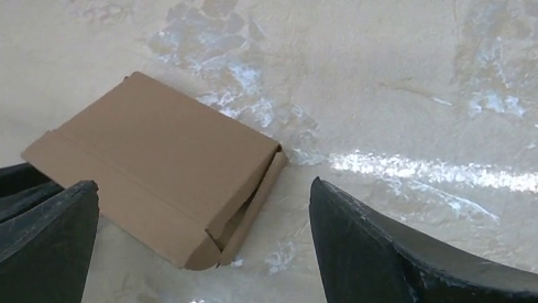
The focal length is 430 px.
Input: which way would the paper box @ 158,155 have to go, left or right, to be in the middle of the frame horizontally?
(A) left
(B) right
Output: B
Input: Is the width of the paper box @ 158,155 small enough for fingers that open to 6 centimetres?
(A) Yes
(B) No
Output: B
